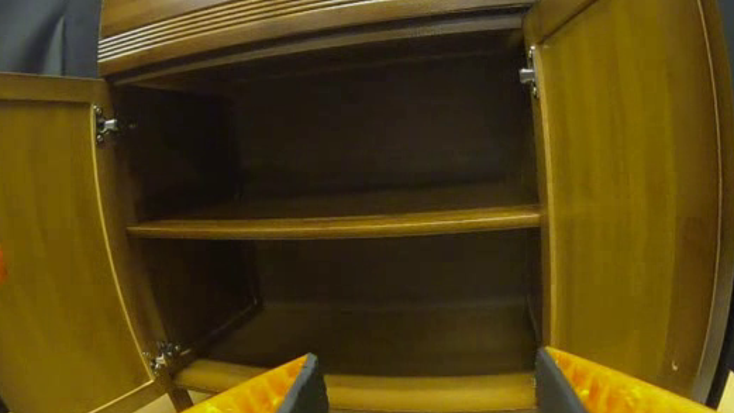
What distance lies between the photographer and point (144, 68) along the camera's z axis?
53.5cm

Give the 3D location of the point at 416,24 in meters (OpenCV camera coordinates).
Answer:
(0.050, -0.215, 0.434)

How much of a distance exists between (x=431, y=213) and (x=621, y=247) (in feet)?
0.981

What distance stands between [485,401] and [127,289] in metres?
0.537

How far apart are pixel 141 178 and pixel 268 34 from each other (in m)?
0.350

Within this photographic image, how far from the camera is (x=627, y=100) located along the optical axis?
216 millimetres

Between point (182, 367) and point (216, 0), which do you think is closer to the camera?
point (216, 0)

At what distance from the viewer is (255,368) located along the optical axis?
0.718 m

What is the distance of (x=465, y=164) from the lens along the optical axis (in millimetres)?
849

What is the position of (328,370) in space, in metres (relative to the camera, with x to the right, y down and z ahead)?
(-0.067, 0.310, 0.705)

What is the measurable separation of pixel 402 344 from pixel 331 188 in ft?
1.256

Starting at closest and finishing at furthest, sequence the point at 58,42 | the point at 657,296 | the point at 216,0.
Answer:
the point at 657,296, the point at 216,0, the point at 58,42

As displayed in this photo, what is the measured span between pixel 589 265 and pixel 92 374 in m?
0.631

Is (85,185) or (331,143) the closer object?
(85,185)

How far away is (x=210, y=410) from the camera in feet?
0.376

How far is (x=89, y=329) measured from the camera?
1.712 feet

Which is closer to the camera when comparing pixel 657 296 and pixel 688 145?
pixel 688 145

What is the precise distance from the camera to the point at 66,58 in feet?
3.963

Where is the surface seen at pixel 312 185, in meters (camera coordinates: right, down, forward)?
(-0.116, -0.048, 0.940)

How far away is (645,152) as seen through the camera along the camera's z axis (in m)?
0.203

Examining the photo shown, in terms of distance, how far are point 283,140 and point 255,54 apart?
454 millimetres

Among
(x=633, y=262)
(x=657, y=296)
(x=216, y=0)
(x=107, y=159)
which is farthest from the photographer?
(x=107, y=159)

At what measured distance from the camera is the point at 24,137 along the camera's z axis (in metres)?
0.432
